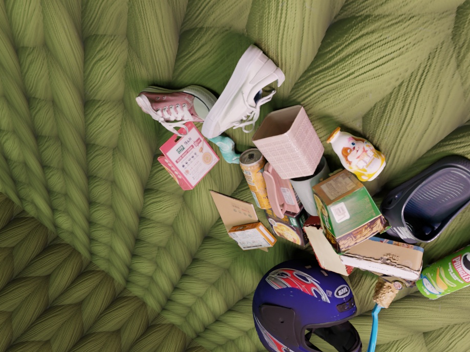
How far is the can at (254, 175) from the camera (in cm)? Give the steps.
Edges: (246, 149), (271, 208)
Actual span ~ 14.6 cm
Apparent span = sqrt((271 - 246)**2 + (208 - 149)**2) = 64 px
Focal length ~ 470 px
Distance = focal length * actual span / apparent span = 470 * 14.6 / 64 = 107.2 cm
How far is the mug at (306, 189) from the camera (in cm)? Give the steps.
Edges: (295, 192), (329, 168)
Actual span ~ 8.7 cm
Apparent span = sqrt((329 - 295)**2 + (192 - 168)**2) = 42 px
Distance = focal length * actual span / apparent span = 470 * 8.7 / 42 = 97.4 cm
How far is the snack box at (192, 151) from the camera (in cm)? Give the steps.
Edges: (171, 136), (204, 176)
Actual span ~ 12.4 cm
Apparent span = sqrt((204 - 171)**2 + (176 - 136)**2) = 52 px
Distance = focal length * actual span / apparent span = 470 * 12.4 / 52 = 112.1 cm
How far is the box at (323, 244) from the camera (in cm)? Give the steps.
Edges: (308, 218), (348, 276)
Actual span ~ 16.3 cm
Apparent span = sqrt((348 - 308)**2 + (276 - 218)**2) = 70 px
Distance = focal length * actual span / apparent span = 470 * 16.3 / 70 = 109.4 cm
